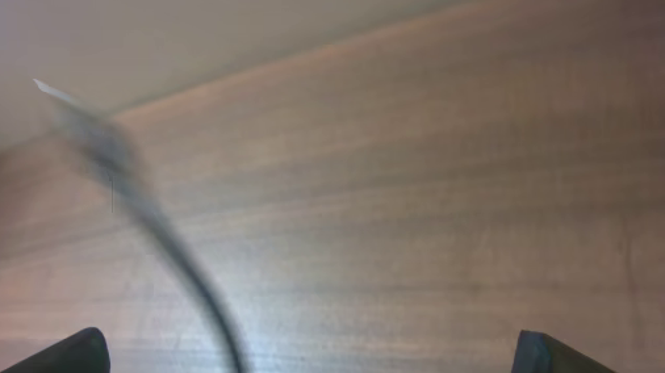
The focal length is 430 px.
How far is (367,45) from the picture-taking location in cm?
52.7

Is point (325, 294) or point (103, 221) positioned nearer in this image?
point (325, 294)

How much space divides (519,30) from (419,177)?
0.189 metres

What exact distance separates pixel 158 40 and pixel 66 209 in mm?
291

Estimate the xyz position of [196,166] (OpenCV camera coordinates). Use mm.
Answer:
(-176, -26, 545)

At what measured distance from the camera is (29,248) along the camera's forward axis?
0.616 meters

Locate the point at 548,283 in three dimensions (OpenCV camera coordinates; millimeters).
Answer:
(152, 68, 302)

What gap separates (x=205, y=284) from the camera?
1.422 feet

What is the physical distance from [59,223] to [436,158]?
55.3 cm

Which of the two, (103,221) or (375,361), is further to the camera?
(103,221)

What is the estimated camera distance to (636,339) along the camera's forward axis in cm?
26.5

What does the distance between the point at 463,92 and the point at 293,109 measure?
0.200m

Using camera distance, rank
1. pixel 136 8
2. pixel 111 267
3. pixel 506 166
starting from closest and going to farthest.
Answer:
pixel 506 166 → pixel 111 267 → pixel 136 8

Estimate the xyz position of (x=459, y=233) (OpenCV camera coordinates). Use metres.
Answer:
(0.103, 0.038, 0.349)

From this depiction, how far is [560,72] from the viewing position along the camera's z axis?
0.390m

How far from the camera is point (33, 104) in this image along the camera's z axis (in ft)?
2.375

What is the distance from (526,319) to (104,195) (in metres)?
0.562

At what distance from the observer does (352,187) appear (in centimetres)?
42.0

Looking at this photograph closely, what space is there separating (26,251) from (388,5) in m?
0.620

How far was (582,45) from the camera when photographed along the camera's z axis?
0.395 metres

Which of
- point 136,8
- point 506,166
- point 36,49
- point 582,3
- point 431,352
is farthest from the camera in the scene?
point 36,49

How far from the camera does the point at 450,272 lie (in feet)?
1.099
